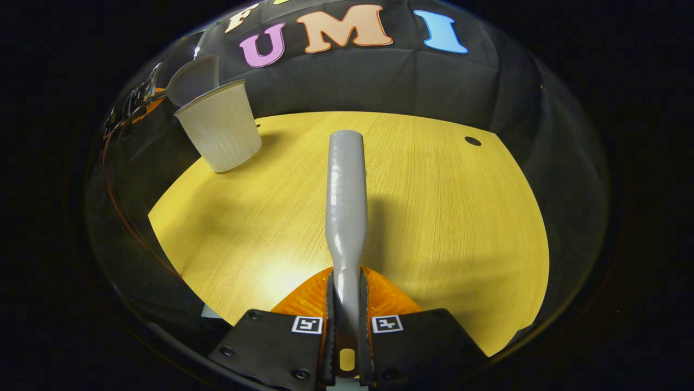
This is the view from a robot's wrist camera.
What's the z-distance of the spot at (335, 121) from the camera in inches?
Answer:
15.5 inches
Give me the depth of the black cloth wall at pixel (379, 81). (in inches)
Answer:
14.5 inches
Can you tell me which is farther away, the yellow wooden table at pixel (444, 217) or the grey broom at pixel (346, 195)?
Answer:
the yellow wooden table
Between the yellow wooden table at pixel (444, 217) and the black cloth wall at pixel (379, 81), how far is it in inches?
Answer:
18.1 inches
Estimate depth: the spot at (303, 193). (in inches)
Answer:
9.4 inches
